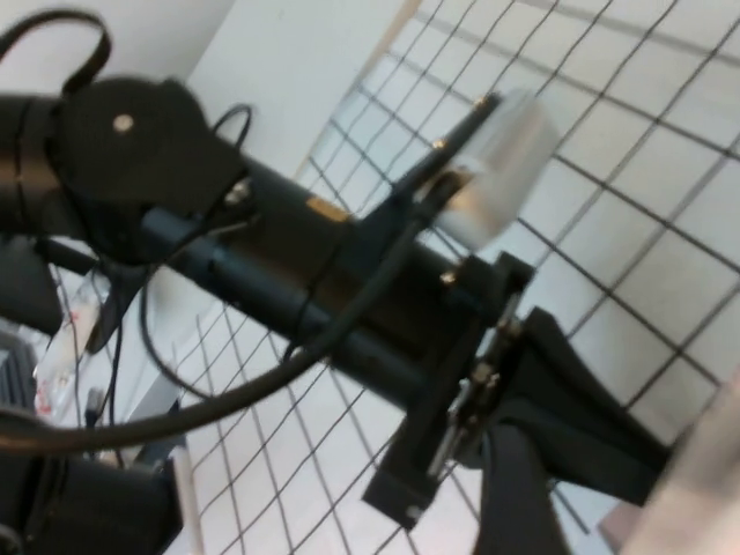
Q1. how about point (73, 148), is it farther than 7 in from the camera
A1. yes

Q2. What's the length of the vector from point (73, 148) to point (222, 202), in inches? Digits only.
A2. 2

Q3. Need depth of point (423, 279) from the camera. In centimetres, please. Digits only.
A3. 25

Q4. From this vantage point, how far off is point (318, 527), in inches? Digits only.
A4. 17

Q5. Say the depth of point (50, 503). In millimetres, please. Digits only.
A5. 483

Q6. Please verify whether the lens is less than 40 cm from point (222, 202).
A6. yes

